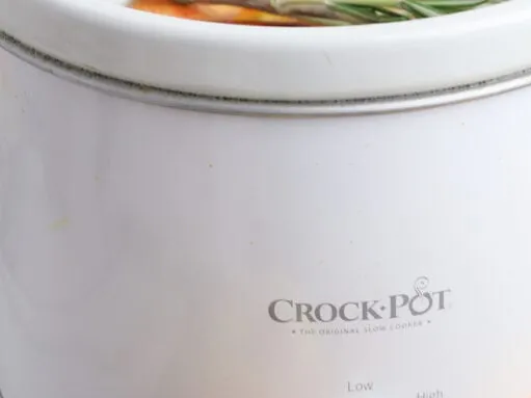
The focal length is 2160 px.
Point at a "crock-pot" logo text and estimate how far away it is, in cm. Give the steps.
Location: (361, 312)
Edge pixels: (273, 320), (448, 303)
Size in the image = √((448 − 273)² + (320 − 303)²) = 176 px
Physical size ≈ 4.7 cm
Distance from the camera = focal length × physical size ÷ size in the image = 2160 × 4.7 ÷ 176 = 57.7 cm
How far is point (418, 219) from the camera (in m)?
0.570
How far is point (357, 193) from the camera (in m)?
0.562
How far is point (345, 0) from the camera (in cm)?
58.1
